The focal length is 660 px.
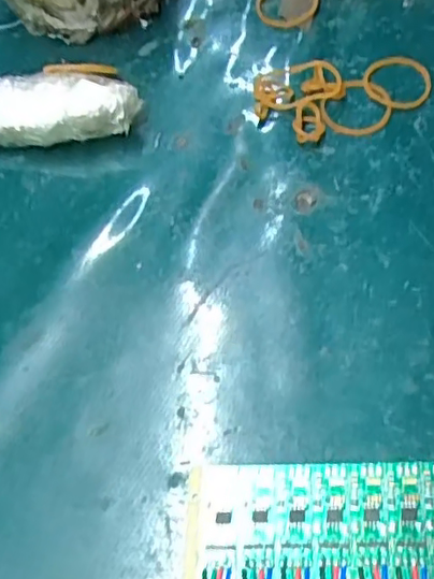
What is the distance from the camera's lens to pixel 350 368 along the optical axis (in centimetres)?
23.5

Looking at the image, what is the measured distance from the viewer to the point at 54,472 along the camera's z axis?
23.4cm

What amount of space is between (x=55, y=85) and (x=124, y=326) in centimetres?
11.3

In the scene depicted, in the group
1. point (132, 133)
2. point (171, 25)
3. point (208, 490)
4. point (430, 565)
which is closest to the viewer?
point (430, 565)

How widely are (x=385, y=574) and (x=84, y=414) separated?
11.7cm

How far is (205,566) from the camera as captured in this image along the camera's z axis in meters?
0.209

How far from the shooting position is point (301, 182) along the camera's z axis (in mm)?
279

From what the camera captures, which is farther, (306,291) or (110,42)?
(110,42)

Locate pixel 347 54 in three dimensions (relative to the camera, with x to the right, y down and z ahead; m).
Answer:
(0.063, -0.112, 0.309)

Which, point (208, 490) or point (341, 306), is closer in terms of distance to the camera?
point (208, 490)

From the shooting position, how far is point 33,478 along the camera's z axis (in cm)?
23.3

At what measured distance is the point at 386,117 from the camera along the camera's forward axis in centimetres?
28.5

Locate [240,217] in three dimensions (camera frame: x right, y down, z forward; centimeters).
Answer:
(1.0, -3.0, 27.5)

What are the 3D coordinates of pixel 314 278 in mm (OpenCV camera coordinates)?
(38, -4, 255)

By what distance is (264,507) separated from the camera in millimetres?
214

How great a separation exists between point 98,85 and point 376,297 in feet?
0.493

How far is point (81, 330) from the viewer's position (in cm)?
25.9

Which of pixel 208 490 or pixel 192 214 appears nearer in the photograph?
pixel 208 490

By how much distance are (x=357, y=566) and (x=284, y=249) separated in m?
0.122

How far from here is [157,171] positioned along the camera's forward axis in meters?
0.291

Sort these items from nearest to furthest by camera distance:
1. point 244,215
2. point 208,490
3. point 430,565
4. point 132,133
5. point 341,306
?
point 430,565 → point 208,490 → point 341,306 → point 244,215 → point 132,133

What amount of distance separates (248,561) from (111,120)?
0.188m
